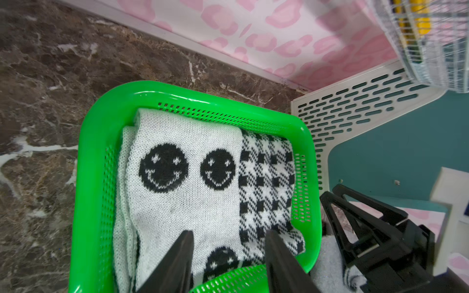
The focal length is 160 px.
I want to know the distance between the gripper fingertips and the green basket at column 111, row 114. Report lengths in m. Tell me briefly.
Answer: The gap is 0.152 meters.
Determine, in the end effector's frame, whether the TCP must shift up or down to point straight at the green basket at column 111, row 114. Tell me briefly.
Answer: Move up.
